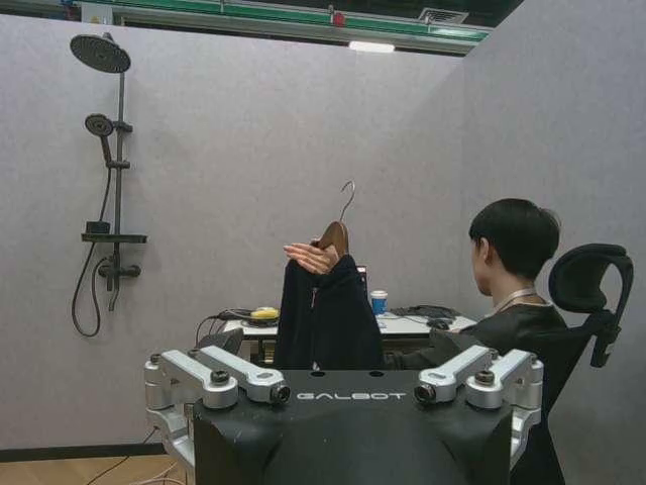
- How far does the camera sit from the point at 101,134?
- 1.81 m
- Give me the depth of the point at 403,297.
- 2.17 m
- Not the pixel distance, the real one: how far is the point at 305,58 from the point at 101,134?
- 1.09 m
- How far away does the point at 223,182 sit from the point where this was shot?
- 2.04 m
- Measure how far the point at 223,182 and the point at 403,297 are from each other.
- 1.14 m
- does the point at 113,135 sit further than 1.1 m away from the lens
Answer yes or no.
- Yes
